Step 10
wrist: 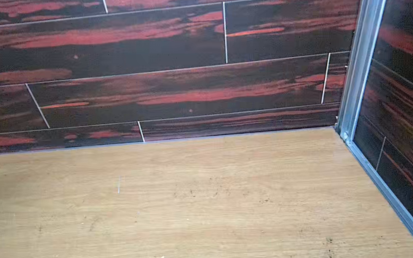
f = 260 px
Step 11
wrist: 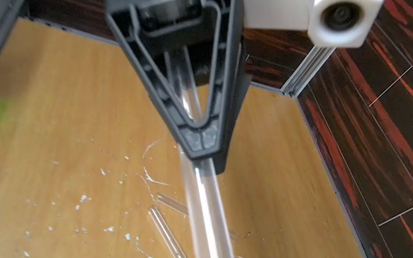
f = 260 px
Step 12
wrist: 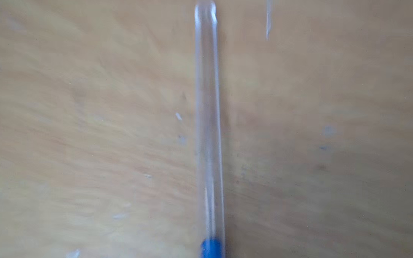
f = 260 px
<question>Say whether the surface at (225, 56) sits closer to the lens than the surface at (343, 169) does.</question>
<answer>No.</answer>
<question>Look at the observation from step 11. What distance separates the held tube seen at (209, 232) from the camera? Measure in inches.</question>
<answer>4.0 inches.</answer>
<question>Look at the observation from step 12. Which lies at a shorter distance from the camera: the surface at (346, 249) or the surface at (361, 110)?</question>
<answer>The surface at (346, 249).</answer>
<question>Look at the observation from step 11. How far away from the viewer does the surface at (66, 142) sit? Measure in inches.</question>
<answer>16.5 inches.</answer>
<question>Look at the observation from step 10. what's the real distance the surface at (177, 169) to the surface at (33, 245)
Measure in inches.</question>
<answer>10.4 inches.</answer>
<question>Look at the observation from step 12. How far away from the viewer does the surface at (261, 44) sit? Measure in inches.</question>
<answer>6.8 inches.</answer>
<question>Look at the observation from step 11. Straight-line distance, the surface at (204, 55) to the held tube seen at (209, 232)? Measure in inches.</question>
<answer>3.4 inches.</answer>
